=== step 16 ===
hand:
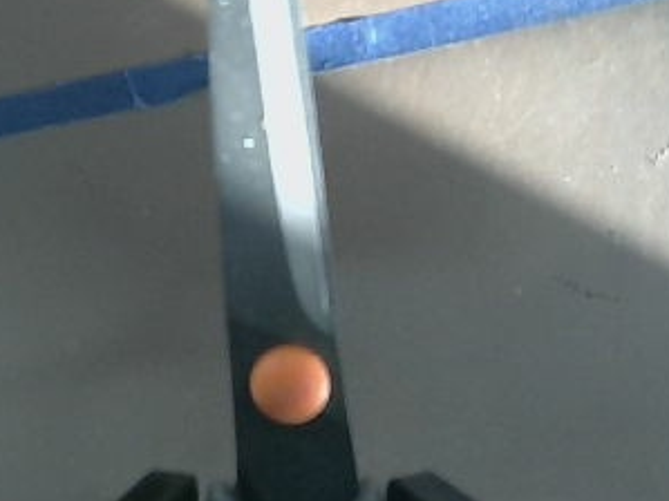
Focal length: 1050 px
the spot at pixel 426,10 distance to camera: 24 centimetres
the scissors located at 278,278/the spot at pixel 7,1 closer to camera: The scissors located at 278,278
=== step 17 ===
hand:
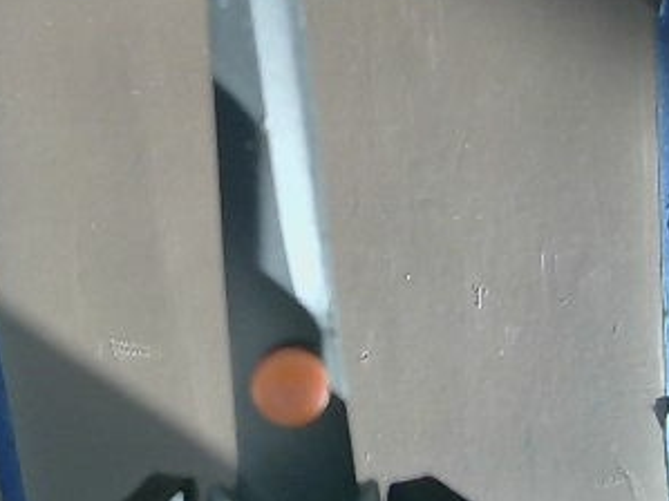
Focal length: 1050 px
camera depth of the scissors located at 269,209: 13 centimetres
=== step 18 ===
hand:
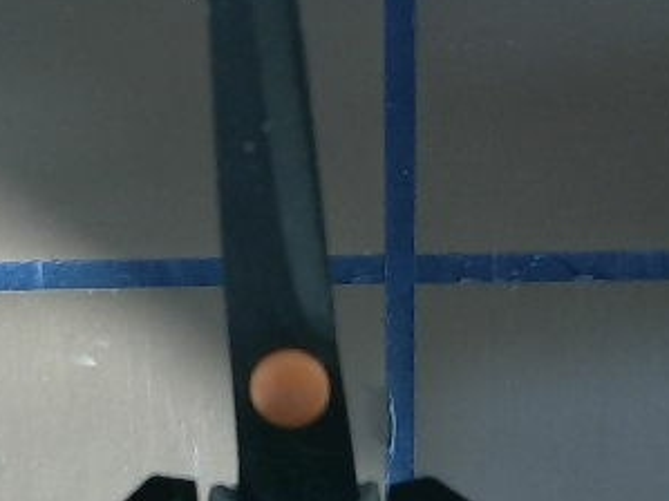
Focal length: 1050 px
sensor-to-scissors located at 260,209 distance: 13 centimetres
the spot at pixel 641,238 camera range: 35 centimetres
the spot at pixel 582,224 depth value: 35 centimetres
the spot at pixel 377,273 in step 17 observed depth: 35 centimetres
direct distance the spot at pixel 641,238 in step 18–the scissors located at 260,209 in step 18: 24 centimetres
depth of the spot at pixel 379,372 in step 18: 35 centimetres
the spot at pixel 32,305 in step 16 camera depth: 26 centimetres
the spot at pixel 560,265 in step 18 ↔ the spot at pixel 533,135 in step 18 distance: 4 centimetres
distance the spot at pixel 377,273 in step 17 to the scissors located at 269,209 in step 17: 22 centimetres
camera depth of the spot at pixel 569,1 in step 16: 24 centimetres
